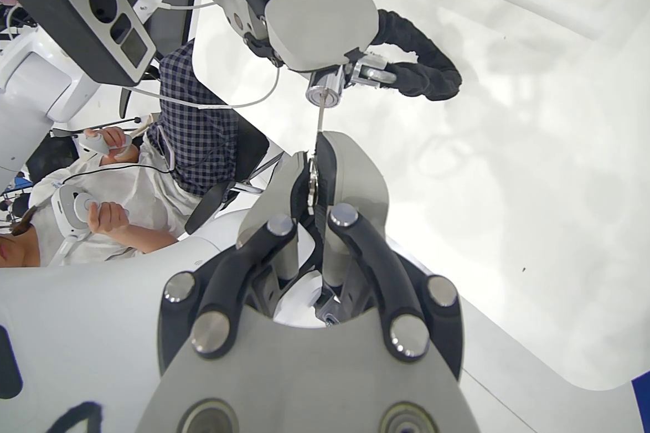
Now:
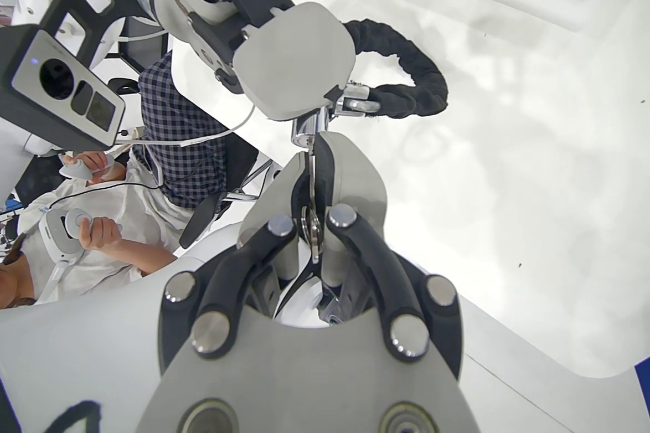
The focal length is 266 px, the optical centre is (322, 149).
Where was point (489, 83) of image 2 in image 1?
[504, 86]
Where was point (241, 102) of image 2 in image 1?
[259, 89]
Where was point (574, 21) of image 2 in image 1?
[593, 28]
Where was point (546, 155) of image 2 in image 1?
[557, 160]
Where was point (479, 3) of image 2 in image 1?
[500, 6]
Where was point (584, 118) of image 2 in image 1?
[597, 126]
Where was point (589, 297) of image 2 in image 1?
[592, 307]
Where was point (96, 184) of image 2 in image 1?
[109, 164]
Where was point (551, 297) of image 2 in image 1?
[553, 304]
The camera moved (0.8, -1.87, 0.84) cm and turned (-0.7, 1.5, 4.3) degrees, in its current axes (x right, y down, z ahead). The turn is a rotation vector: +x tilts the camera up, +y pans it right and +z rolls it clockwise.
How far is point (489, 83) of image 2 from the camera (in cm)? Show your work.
Same point in image 1: (504, 86)
Lens distortion: too large to triangulate
Estimated depth ≈ 32.1 cm
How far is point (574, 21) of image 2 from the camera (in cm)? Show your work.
Same point in image 1: (593, 28)
Lens distortion: too large to triangulate
Estimated depth ≈ 23.5 cm
